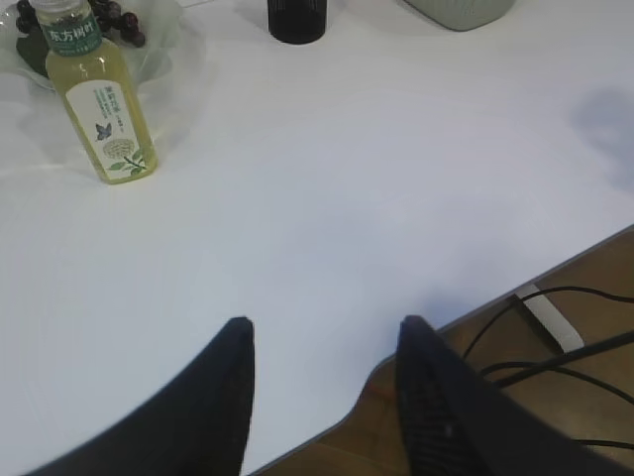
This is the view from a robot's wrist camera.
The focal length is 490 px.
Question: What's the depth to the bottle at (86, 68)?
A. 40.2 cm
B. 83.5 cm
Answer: A. 40.2 cm

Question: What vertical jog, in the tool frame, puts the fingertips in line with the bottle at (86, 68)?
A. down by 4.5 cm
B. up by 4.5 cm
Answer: B. up by 4.5 cm

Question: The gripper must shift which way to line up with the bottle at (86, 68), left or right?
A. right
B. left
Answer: B. left

